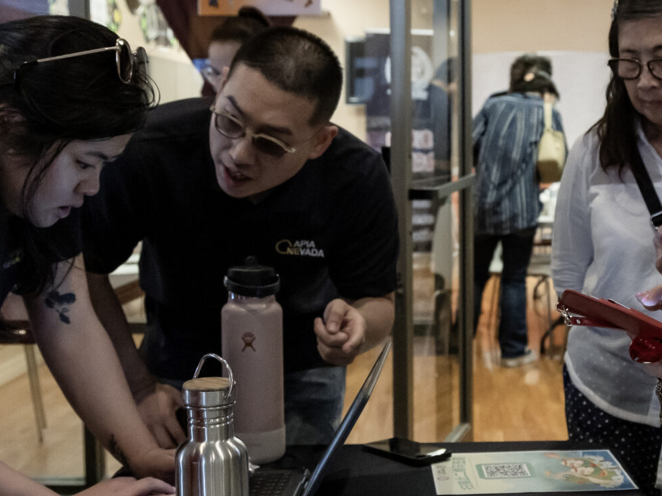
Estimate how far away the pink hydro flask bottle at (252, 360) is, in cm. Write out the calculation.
Opposite edges: (250, 257), (255, 463)
Real span ≈ 29.0 cm
Span in pixels = √((255 - 250)² + (463 - 257)²) = 206 px
Focal length ≈ 980 px
Depth = focal length · real span / span in pixels = 980 · 29.0 / 206 = 138.0 cm
